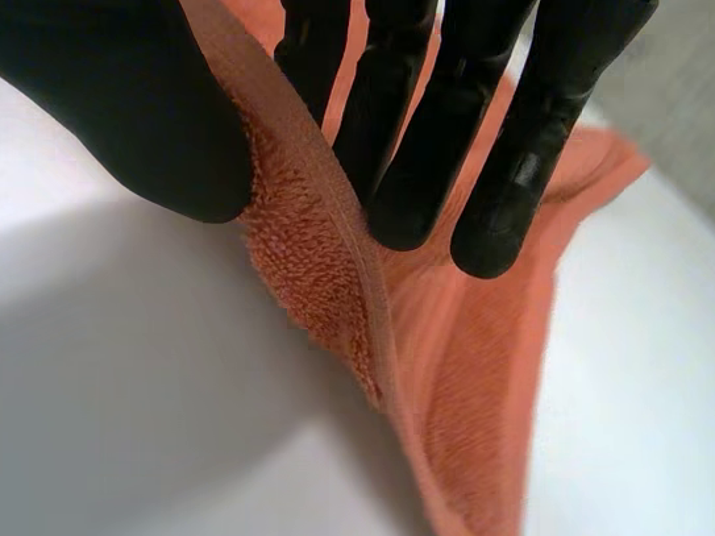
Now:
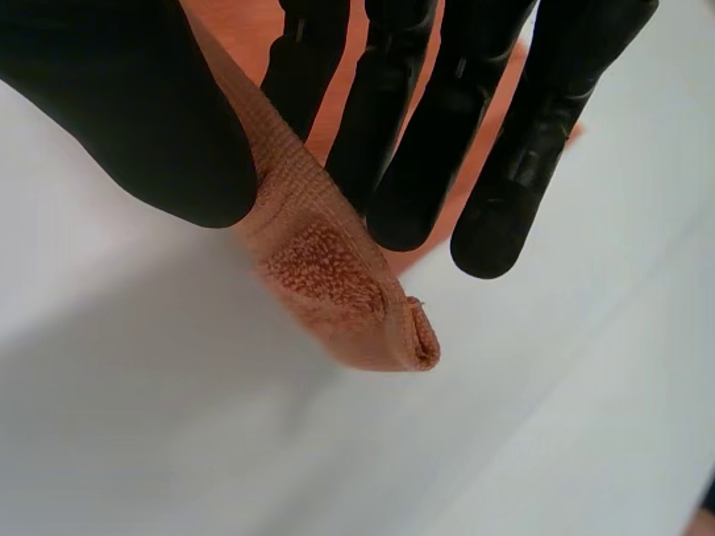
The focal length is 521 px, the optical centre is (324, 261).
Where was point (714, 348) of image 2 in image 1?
out of view
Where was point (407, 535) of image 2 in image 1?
out of view
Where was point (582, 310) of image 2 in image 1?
out of view
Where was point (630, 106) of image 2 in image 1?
[693, 331]
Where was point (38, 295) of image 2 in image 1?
out of view
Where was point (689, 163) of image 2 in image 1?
out of view
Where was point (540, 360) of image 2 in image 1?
out of view
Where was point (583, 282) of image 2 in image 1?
out of view
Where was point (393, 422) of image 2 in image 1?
out of view
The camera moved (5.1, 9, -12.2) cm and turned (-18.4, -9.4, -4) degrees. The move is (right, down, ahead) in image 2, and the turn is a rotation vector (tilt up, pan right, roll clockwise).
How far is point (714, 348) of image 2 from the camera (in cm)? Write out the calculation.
Match in image 1: out of view, so can't triangulate
Estimated depth ≈ 38.7 cm
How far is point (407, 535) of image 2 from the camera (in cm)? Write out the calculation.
Match in image 1: out of view, so can't triangulate
Estimated depth ≈ 23.1 cm
